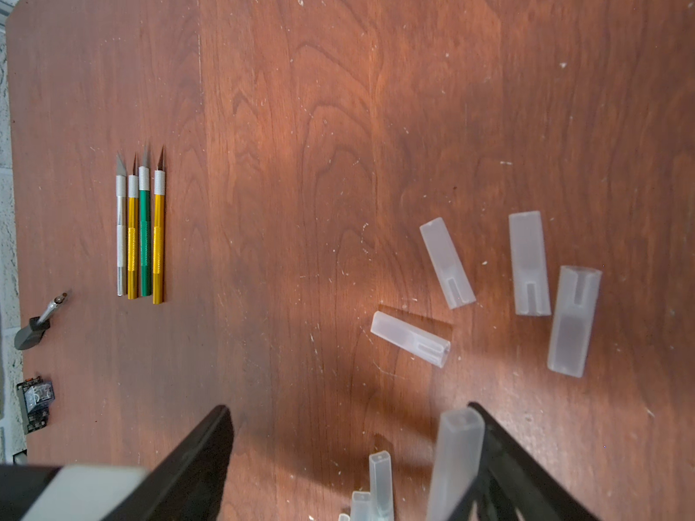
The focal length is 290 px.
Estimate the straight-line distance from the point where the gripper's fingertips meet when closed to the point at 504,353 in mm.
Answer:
81

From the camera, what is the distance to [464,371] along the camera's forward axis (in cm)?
14.3

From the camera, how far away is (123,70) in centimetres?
29.5

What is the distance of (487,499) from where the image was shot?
8.4cm

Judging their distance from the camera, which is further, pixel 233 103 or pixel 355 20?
pixel 233 103

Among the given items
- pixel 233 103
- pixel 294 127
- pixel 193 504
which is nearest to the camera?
pixel 193 504

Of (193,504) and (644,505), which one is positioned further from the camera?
(644,505)

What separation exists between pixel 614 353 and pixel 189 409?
29.8cm

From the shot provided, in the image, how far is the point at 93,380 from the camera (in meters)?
0.36

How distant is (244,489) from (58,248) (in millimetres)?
405

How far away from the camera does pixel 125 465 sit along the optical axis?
32.7 cm

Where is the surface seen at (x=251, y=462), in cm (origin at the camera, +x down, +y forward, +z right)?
(14.1, 22.2, -7.2)

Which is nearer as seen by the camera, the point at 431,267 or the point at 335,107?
the point at 431,267

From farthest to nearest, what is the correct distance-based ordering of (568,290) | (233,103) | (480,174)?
1. (233,103)
2. (480,174)
3. (568,290)

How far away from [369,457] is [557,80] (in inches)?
7.82

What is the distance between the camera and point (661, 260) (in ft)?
0.35

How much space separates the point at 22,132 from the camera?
1.526 ft

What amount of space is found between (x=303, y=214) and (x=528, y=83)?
5.17 inches

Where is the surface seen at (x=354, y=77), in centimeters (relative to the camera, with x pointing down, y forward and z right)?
(-9.8, 16.5, 0.4)

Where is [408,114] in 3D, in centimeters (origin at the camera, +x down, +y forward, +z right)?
(-7.1, 15.1, 3.2)

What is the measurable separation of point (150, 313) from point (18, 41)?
53.5 centimetres

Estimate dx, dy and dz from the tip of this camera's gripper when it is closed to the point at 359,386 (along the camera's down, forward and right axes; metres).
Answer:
(0.020, 0.077, 0.006)

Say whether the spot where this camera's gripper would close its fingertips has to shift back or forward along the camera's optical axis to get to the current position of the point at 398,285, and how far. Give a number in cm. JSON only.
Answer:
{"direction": "forward", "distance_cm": 6.2}

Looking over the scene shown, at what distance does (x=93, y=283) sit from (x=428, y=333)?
39.9cm

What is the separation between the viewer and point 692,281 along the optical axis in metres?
0.10

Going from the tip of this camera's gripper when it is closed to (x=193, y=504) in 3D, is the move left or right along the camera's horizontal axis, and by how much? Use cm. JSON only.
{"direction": "left", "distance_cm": 3.5}

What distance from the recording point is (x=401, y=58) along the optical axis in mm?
151
